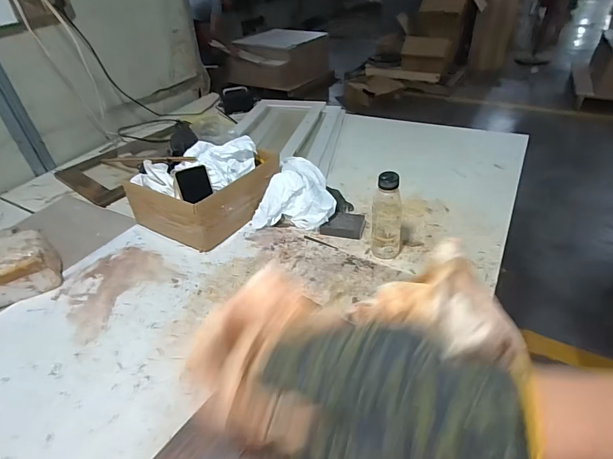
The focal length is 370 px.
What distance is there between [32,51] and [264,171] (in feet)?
2.77

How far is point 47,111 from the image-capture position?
3.996 feet

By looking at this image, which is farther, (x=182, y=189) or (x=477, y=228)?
(x=477, y=228)

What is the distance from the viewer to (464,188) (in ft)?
3.53

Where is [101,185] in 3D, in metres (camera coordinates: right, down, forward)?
(-0.647, -0.137, 1.150)

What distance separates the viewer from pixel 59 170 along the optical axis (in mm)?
1276

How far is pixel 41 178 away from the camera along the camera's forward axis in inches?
48.63

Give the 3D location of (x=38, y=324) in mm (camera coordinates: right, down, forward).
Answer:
(-541, 193, 721)

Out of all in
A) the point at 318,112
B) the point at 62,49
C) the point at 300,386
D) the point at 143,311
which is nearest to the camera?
the point at 300,386

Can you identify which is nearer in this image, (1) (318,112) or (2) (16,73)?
(2) (16,73)

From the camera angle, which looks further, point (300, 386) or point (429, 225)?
point (429, 225)

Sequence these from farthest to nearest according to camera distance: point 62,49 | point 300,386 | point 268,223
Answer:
point 62,49
point 268,223
point 300,386

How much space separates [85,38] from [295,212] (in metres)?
0.98

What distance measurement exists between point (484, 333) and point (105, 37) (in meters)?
1.59

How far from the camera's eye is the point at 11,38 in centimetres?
107.6

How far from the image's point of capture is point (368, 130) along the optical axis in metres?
1.41

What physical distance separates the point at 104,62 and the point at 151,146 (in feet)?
1.23

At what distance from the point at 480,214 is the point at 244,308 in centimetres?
89.7

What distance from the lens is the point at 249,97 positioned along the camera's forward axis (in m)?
1.65

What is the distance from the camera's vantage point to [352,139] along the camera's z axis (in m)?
1.33

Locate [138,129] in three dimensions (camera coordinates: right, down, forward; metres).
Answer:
(-0.697, -0.409, 1.523)

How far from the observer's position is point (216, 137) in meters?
1.00

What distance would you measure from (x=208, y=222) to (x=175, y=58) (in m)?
1.18
